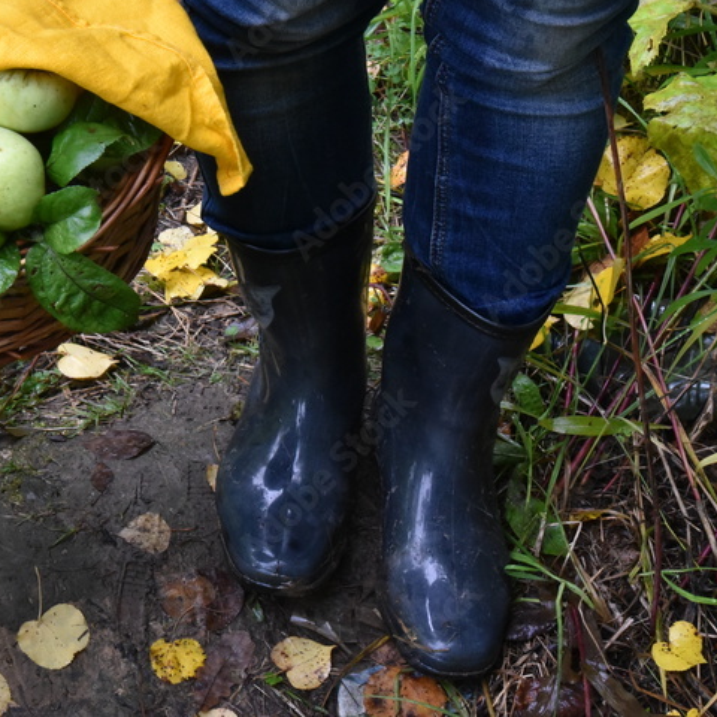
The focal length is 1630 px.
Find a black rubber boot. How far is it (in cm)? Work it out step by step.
Position in the image: (442, 477)
Edge pixels: (410, 256), (448, 677)
Size in the image = √((448 - 410)² + (677 - 256)²) = 423 px
Actual size ≈ 32.6 cm
Distance = focal length × actual size / size in the image = 1630 × 32.6 / 423 = 125.6 cm
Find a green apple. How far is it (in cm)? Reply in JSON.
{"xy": [24, 99], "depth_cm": 105.8}
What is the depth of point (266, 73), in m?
1.10
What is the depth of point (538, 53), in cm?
100.7
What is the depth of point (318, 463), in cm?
131.6
